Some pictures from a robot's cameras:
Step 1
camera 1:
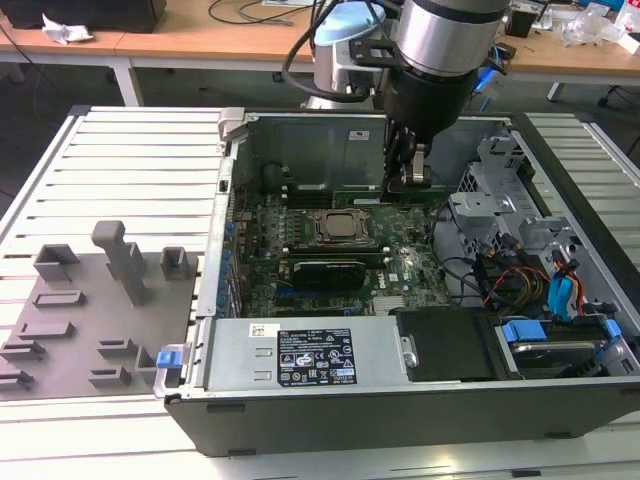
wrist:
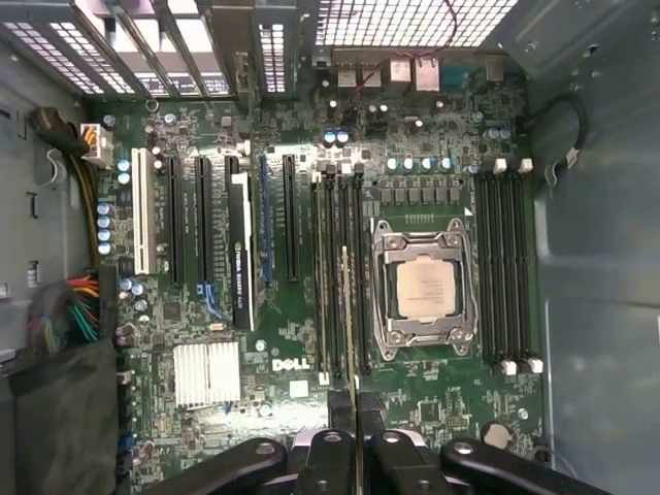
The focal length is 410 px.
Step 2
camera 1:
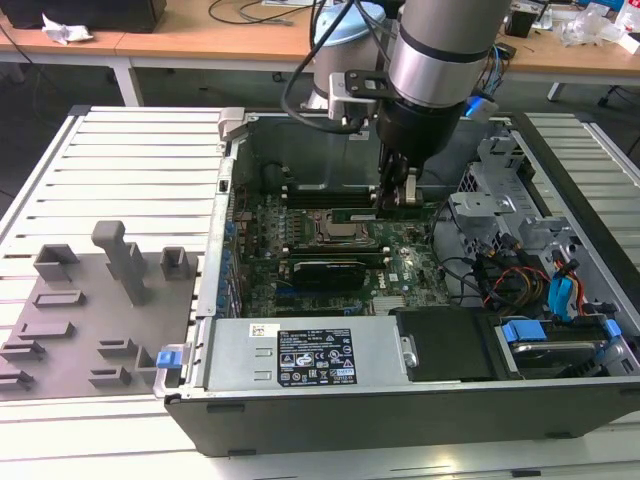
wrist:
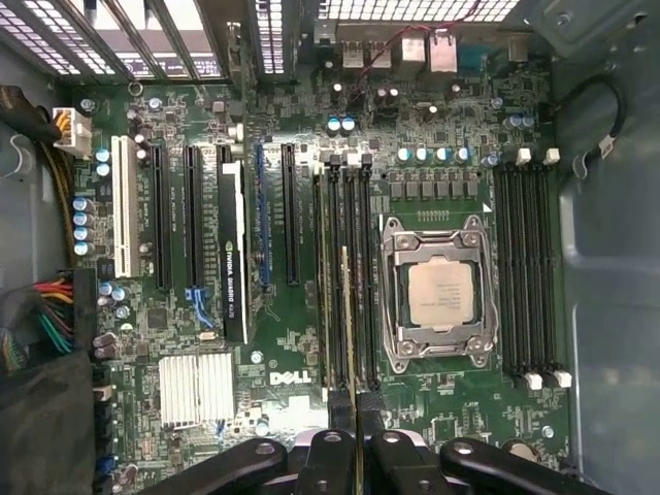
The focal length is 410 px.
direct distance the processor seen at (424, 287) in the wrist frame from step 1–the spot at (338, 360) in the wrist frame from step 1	0.082 m
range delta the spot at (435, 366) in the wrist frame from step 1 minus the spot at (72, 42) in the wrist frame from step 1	0.092 m
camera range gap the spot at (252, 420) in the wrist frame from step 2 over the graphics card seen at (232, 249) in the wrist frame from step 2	0.067 m
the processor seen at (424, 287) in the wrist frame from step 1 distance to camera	0.298 m
